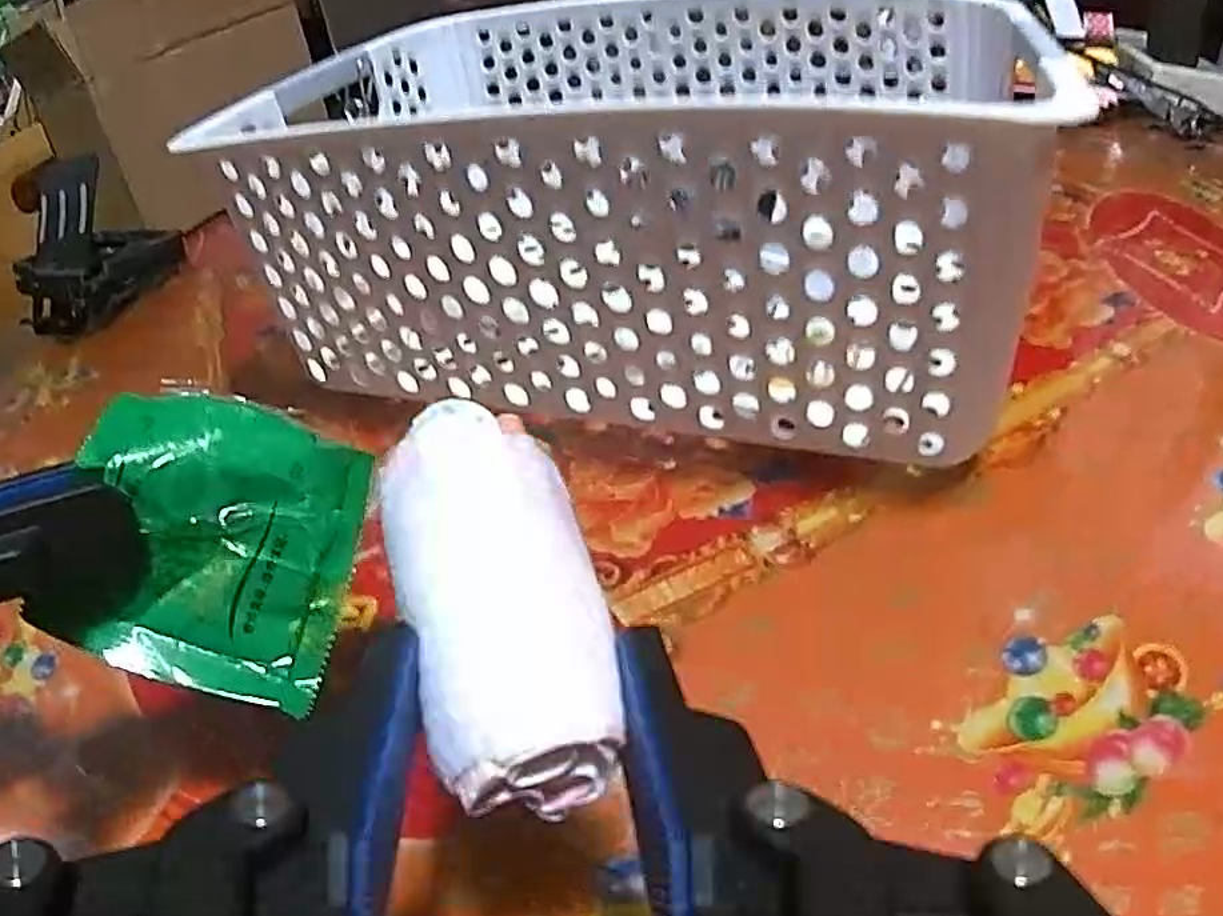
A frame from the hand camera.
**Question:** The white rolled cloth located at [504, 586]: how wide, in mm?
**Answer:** About 31 millimeters, judging by the image.

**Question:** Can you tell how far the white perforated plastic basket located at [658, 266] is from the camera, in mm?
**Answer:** Its depth is about 222 millimeters.

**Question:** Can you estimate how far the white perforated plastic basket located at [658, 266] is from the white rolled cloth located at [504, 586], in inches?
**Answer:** Best guess: 5.0 inches.

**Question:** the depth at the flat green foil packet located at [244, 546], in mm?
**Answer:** Roughly 171 millimeters from the viewpoint.

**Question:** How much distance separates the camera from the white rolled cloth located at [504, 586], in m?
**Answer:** The depth is 0.123 meters.

